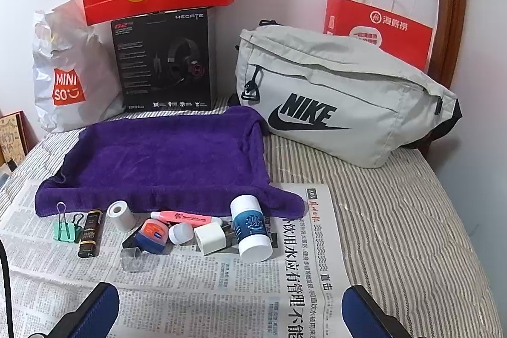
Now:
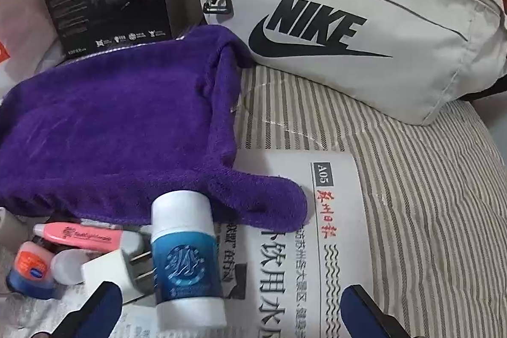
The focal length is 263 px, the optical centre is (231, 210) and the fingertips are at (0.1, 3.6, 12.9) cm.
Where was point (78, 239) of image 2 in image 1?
[185, 219]
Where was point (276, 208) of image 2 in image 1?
[290, 207]
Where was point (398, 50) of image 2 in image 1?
[355, 124]
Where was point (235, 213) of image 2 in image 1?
[269, 210]
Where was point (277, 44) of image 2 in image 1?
[286, 122]
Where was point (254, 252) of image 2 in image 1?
[279, 228]
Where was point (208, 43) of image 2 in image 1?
[242, 118]
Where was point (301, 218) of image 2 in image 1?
[302, 213]
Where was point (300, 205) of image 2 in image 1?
[302, 206]
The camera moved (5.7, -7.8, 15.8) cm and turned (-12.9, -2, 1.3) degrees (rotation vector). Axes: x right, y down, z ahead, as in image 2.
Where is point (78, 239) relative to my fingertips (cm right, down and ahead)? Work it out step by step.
Match in image 1: (185, 219)
Lens distortion: too large to triangulate
Depth by eye ~ 15.4 cm
Right of the camera ~ -10.3 cm
Down from the camera ~ 2.0 cm
Offset = (right, down, depth) - fingertips = (-10.3, 2.0, 15.4) - (0.1, 3.6, 12.9) = (-10.4, -1.6, 2.5) cm
Would the fingertips close on that exact spot? no
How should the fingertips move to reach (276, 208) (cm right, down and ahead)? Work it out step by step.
Match in image 1: (290, 207)
Lens distortion: small
With the camera's turn undone = (290, 207) rotated by (12.9, 2, -1.3) degrees = (301, 145)
Parallax in y = 145 - 208 = -63 px
Pixels from centre = 145 - 210 = -65 px
Depth = (focal length * move down - pixels from centre * move ahead) / parallax = (263 * (-7.8) - (-65) * 15.8) / (-63) = (-2051.4 - (-1027)) / (-63) = -1024.4 / (-63) = 16.3 cm
Right of the camera = (x - centre x) * depth / focal length = (276 - 231) * 16.3 / 263 = 2.8 cm
Down from the camera = (y - centre y) * depth / focal length = (208 - 210) * 16.3 / 263 = -0.1 cm
Offset = (right, down, depth) - fingertips = (2.8, -0.1, 16.3) - (0.1, 3.6, 12.9) = (2.7, -3.7, 3.4) cm
Would the fingertips close on that exact spot? no
